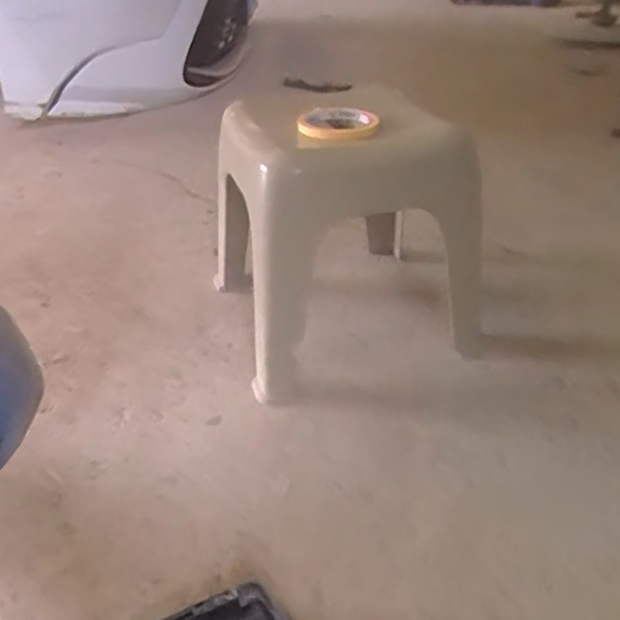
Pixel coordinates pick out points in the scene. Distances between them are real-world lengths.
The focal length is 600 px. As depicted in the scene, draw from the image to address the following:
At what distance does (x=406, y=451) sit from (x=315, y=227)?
29.2 centimetres

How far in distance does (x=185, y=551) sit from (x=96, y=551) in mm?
88

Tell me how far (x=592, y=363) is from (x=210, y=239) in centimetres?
69.1

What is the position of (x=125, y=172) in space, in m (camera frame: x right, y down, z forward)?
(-0.449, -0.336, 1.469)

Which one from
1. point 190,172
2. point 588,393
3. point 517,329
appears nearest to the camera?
point 588,393

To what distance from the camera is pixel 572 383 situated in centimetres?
79.1

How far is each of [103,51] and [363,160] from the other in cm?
120.8

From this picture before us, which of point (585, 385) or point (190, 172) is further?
point (190, 172)

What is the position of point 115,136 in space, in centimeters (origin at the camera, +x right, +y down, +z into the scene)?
(-53.9, -48.1, 167.2)

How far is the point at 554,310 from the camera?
0.89m

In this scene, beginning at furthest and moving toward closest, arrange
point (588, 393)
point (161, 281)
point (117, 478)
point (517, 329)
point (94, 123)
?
1. point (94, 123)
2. point (161, 281)
3. point (517, 329)
4. point (588, 393)
5. point (117, 478)

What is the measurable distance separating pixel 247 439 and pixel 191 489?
0.296ft

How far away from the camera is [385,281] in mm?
1027

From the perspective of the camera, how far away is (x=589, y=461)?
2.268ft

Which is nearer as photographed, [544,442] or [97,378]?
[544,442]

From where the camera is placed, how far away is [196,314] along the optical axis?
3.072ft

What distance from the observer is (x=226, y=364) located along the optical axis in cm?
83.2

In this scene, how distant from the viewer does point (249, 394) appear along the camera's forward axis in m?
0.78

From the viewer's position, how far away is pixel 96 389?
0.79m

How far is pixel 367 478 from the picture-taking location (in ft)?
2.19

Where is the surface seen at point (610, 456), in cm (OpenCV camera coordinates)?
(34.8, 17.0, 69.8)

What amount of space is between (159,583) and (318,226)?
43.2 cm

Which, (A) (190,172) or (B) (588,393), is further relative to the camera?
(A) (190,172)
